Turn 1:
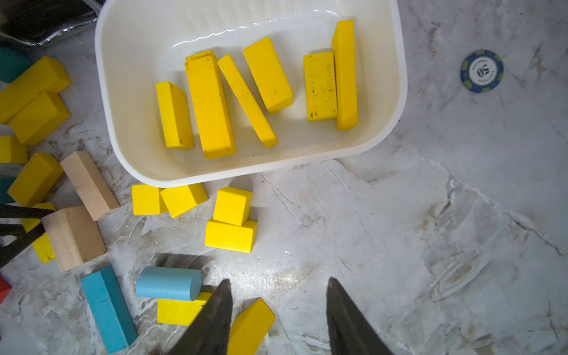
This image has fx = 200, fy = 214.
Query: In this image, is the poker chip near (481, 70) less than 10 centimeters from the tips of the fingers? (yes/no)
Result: no
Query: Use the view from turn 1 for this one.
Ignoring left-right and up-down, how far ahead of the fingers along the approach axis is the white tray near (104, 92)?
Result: 11 centimeters more.
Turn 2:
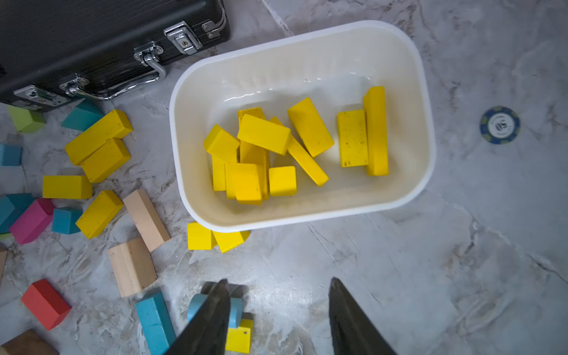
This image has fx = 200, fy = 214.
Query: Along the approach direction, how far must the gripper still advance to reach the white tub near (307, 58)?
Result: Around 18 centimeters to go.
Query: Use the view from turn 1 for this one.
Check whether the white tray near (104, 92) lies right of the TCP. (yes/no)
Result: no
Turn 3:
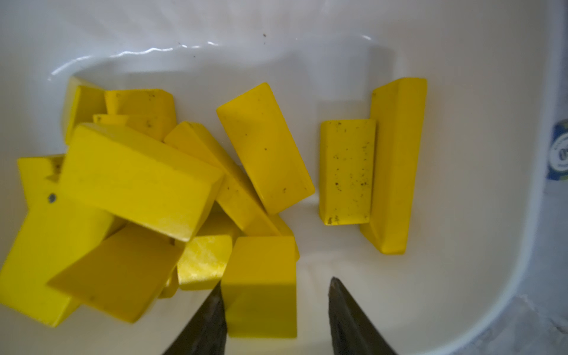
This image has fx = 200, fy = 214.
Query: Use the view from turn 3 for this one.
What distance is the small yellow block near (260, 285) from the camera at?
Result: Roughly 8 centimeters.
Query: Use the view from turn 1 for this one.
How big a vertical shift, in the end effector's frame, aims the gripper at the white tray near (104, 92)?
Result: Go 7 centimeters up.
